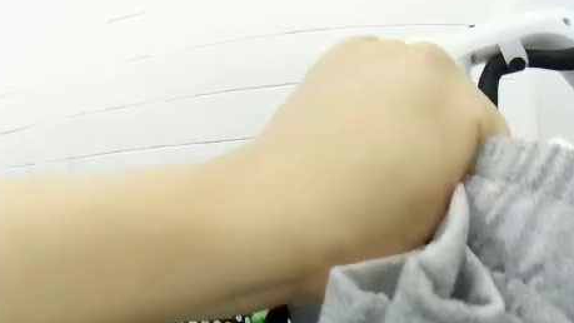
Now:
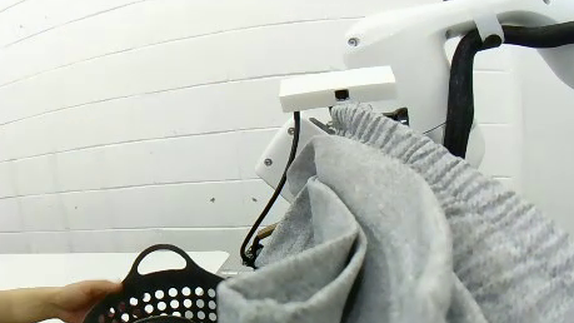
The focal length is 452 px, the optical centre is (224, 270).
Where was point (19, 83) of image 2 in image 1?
[36, 89]
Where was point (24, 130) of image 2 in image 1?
[41, 136]
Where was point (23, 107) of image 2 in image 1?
[40, 112]
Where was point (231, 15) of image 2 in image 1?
[247, 23]
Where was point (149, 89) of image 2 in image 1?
[165, 96]
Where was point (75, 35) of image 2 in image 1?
[92, 42]
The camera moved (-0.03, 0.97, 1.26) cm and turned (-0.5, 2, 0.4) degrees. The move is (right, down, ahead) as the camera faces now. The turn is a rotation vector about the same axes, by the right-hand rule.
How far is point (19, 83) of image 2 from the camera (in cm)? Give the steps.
Same point in image 1: (36, 89)
Lens distortion: too large to triangulate
Estimated depth ≈ 190.1 cm
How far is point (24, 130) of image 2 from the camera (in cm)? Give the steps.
Same point in image 1: (41, 136)
Lens distortion: too large to triangulate
Estimated depth ≈ 198.8 cm
